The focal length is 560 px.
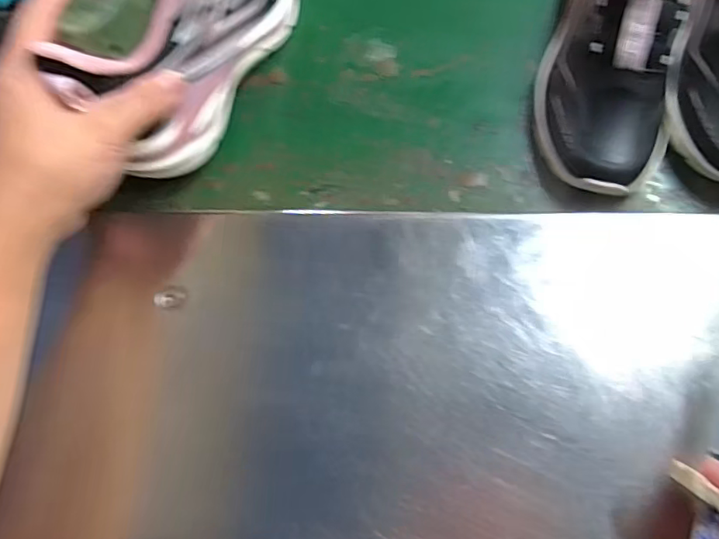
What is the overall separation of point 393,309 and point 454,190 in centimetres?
10.2

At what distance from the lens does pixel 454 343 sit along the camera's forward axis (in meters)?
0.34

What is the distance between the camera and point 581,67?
13.42 inches

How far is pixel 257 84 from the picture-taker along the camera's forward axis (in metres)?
0.43

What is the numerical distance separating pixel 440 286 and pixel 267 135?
175 millimetres

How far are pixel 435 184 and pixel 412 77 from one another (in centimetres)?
9.0

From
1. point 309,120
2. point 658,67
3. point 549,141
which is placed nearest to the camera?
point 658,67

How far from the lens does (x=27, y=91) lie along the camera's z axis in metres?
0.31

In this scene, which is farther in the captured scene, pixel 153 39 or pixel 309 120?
pixel 309 120

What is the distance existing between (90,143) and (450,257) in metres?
0.21

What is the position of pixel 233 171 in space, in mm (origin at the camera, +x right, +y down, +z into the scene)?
(-85, -72, 414)

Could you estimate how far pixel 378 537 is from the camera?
32.0 cm

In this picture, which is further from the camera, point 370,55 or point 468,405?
point 370,55

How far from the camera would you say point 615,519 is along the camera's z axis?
301mm

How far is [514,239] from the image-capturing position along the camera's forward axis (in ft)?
1.13

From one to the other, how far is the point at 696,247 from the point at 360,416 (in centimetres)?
24.9

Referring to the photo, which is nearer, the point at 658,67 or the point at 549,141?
the point at 658,67

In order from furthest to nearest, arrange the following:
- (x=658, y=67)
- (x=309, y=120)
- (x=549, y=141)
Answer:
(x=309, y=120) > (x=549, y=141) > (x=658, y=67)

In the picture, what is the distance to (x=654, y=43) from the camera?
309 millimetres

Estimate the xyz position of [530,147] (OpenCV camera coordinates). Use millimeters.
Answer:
(125, -89, 383)

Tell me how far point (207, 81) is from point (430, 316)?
8.29 inches

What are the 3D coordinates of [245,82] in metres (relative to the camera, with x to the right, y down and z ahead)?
(-0.080, -0.141, 0.427)

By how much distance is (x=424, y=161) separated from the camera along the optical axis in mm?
399
